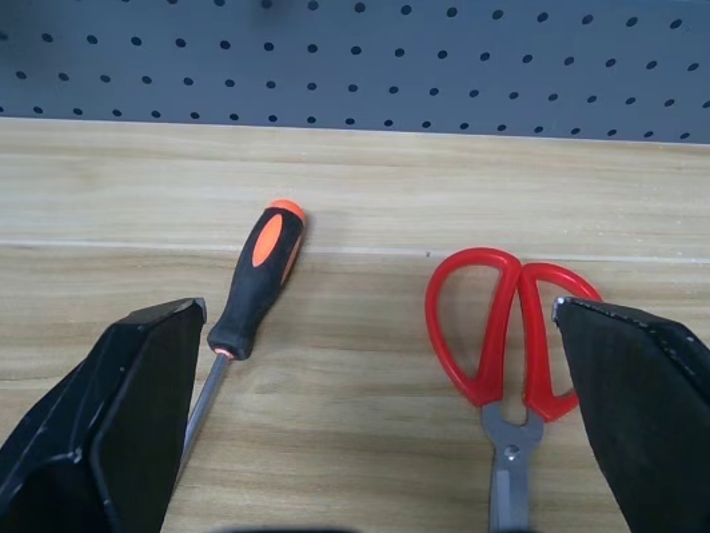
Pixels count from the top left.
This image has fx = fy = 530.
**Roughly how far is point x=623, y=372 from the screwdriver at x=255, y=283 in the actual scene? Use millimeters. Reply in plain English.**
The distance from point x=623, y=372 to the screwdriver at x=255, y=283 is 183 mm.

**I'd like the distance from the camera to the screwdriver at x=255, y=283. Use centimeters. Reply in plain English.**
The depth of the screwdriver at x=255, y=283 is 24.2 cm.

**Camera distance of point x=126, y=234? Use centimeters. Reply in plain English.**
From the viewpoint of this photo, point x=126, y=234 is 27.2 cm away.

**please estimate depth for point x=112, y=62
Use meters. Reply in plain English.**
Point x=112, y=62 lies at roughly 0.310 m from the camera.

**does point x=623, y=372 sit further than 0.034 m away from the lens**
yes

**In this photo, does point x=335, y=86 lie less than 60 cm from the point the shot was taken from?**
yes

